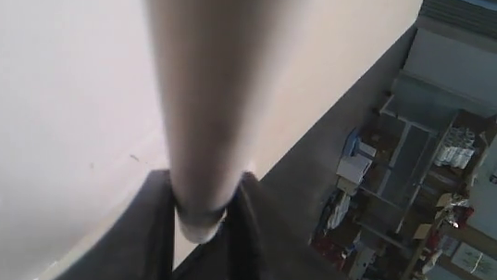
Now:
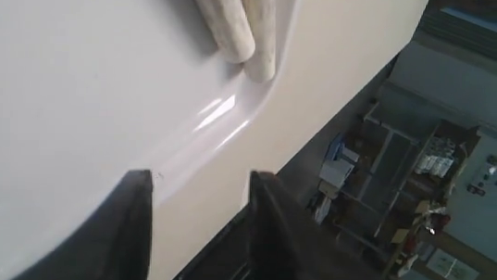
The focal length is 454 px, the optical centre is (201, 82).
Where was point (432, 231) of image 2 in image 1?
[456, 224]
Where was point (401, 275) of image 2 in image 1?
[425, 272]
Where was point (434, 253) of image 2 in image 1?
[459, 248]
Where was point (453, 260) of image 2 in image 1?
[479, 255]
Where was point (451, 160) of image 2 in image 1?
[471, 151]
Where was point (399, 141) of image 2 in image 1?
[417, 133]
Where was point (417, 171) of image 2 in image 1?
[437, 163]
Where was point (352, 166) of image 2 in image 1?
[370, 161]
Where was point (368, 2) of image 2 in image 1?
out of view
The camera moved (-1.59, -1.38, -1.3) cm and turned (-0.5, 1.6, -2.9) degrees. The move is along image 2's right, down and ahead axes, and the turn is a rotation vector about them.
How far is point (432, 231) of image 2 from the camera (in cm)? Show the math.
In image 1: (456, 224)
Lens distortion: small
Without the rotation = (456, 224) rotated by (0.5, -1.6, 2.9) degrees = (432, 230)
Shift in y = 230 − 231 = -1 px, too small to triangulate
Depth ≈ 394.3 cm
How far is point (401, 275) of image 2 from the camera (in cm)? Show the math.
In image 1: (425, 272)
Lens distortion: small
Without the rotation = (425, 272) rotated by (0.5, -1.6, 2.9) degrees = (399, 276)
Shift in x = 399 − 401 = -2 px, too small to triangulate
Depth ≈ 399.8 cm
